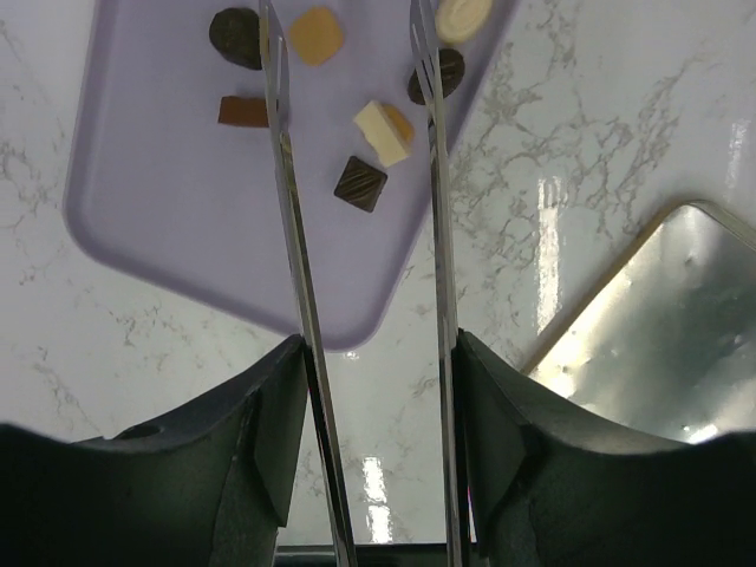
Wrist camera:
(1) will need to grip the chocolate seen at (x=360, y=183), how wide is it
Solution: ~26 millimeters
(2) distance camera the chocolate seen at (x=360, y=183)
Solution: ~281 millimeters
